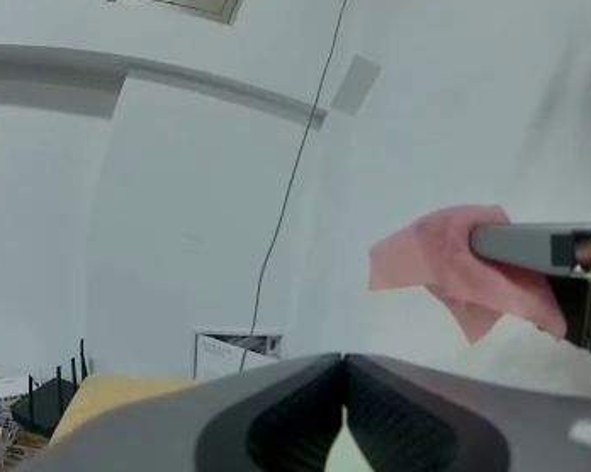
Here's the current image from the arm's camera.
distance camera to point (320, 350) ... 85.2 centimeters
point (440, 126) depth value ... 47.8 centimeters
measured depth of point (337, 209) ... 83.8 centimeters
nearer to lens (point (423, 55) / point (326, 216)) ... point (423, 55)
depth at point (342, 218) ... 83.1 centimeters
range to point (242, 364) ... 73.7 centimeters
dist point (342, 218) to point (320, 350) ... 46.7 centimeters
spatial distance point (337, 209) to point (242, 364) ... 57.3 centimeters
